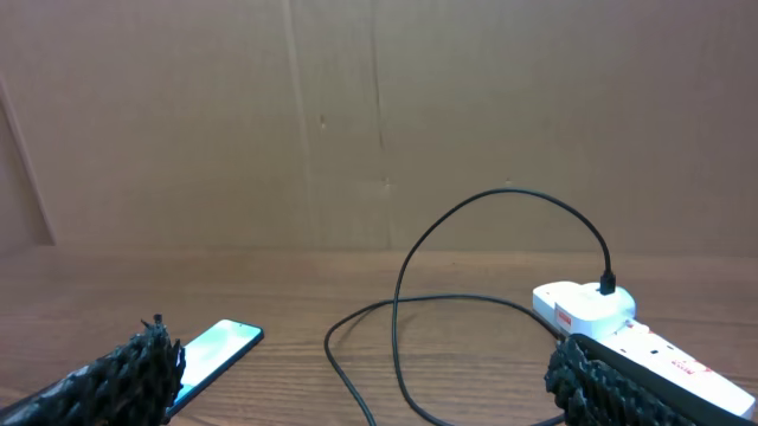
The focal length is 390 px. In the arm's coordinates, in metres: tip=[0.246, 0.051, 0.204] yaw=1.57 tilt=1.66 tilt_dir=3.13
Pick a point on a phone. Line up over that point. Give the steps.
Phone: at (227, 341)
Spot straight below the gripper: below the picture
Gap right in the picture ≈ -0.199 m
Gap up in the picture ≈ 0.300 m
Picture right, in the arm's axes = (cos(yaw), sin(yaw)) = (cos(1.57), sin(1.57)) = (0.001, 1.000)
Picture up, in the arm's axes = (-sin(yaw), cos(yaw)) = (-1.000, 0.001)
Move = gap right × picture right + gap up × picture up = -0.199 × (0.001, 1.000) + 0.300 × (-1.000, 0.001) = (-0.300, -0.199) m
Goal = tip + move = (0.246, 0.051) + (-0.300, -0.199) = (-0.054, -0.148) m
Distance to move = √((-0.300)² + (-0.199)²) = 0.360 m
Lined up already (within 0.02 m)? 0.360 ≥ 0.02, so no
